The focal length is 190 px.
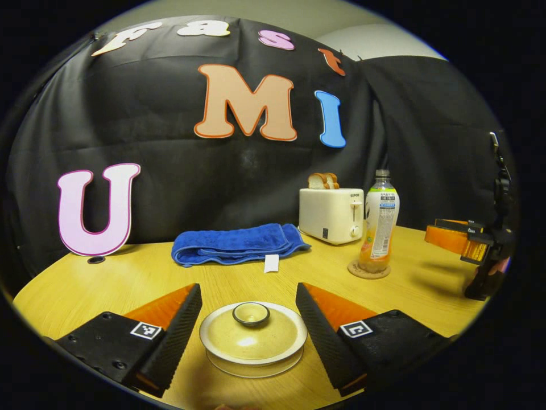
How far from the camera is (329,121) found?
62.9 cm

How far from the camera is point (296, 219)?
65.6cm

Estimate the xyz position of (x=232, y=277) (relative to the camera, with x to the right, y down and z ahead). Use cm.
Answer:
(-7.6, 16.3, 32.8)

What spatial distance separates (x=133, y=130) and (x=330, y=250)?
2.261ft

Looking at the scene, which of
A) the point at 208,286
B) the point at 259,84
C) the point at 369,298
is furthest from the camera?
the point at 259,84

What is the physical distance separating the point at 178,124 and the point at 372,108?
885 mm

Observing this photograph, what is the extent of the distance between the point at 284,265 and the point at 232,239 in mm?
172

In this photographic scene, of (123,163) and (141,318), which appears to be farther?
(123,163)

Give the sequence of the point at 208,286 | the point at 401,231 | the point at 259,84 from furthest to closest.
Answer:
the point at 401,231 → the point at 259,84 → the point at 208,286

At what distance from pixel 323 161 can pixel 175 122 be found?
532mm

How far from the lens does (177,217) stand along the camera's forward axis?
0.507 meters

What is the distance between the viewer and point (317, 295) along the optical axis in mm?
119

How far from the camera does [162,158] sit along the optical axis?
0.440m

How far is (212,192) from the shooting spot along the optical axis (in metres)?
0.532

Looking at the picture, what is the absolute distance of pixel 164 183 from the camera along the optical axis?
46.1 centimetres

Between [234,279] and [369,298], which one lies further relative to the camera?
[234,279]

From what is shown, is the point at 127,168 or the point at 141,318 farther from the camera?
the point at 127,168

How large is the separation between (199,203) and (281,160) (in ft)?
1.005

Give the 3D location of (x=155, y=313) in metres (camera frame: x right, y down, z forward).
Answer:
(-0.069, 0.077, 0.076)

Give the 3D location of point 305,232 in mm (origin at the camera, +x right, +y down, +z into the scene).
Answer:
(112, 105, 604)

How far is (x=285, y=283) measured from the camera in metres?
0.310

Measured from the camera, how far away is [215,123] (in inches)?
18.23

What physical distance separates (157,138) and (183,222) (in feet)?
1.016
